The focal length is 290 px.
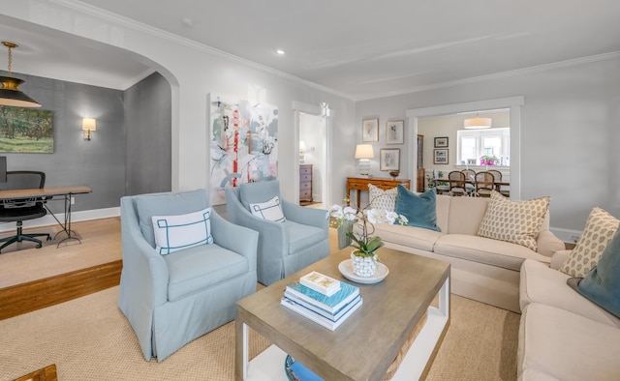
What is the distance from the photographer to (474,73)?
4.37 meters

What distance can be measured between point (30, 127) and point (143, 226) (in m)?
4.04

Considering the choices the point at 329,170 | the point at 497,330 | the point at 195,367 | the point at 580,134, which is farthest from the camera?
the point at 329,170

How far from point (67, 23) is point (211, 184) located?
1.94m

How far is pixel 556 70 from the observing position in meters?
3.99

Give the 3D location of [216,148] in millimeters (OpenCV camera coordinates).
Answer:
(-1150, -519, 3533)

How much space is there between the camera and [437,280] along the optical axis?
1.72 m

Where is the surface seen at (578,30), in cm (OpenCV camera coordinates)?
(281, -167, 300)

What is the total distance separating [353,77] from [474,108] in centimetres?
200

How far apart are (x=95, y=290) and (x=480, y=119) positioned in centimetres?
700

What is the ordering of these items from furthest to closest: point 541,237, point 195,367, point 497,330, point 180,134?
point 180,134 > point 541,237 > point 497,330 > point 195,367

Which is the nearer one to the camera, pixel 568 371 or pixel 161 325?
pixel 568 371

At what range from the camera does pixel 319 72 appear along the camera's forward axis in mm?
4305

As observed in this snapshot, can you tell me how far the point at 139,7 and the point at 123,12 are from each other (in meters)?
0.20

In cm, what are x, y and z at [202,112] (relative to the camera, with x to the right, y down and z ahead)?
(-129, -94, 345)

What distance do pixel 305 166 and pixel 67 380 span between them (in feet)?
19.3

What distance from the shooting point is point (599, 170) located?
378 cm

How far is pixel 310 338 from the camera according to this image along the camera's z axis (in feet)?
3.86

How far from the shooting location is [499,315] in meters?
2.17

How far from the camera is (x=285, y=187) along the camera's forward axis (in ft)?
14.8

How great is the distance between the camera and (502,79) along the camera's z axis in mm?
4375

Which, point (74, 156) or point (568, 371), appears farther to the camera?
point (74, 156)

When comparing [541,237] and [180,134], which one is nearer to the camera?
[541,237]
